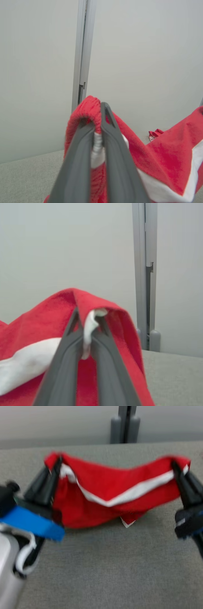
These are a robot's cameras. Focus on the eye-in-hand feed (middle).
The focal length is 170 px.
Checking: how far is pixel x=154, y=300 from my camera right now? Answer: 0.593 m
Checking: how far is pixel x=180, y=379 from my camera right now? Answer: 0.303 m
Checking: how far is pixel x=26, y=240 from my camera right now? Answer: 0.652 m
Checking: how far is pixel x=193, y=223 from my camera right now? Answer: 0.456 m
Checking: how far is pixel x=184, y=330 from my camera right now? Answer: 0.605 m
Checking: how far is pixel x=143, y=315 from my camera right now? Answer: 0.637 m
